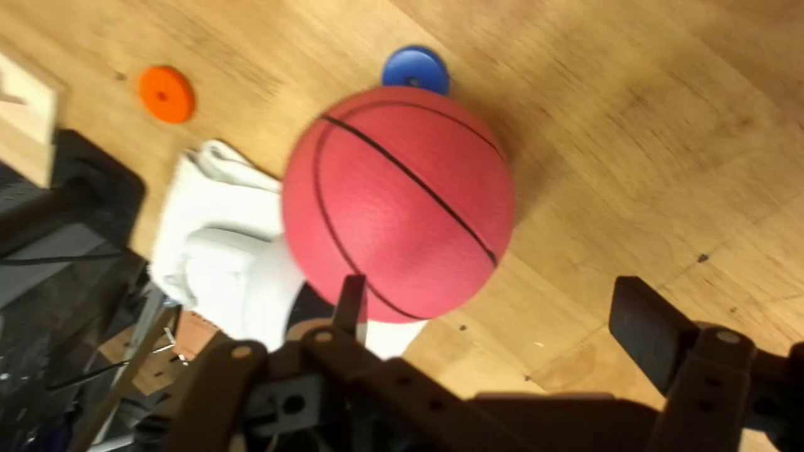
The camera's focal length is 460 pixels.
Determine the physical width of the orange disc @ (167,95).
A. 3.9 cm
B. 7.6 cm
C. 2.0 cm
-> A
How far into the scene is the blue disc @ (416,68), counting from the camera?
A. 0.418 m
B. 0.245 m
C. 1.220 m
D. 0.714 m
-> B
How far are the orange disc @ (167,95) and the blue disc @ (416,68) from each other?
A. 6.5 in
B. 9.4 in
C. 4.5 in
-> A
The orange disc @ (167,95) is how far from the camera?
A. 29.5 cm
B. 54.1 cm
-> A
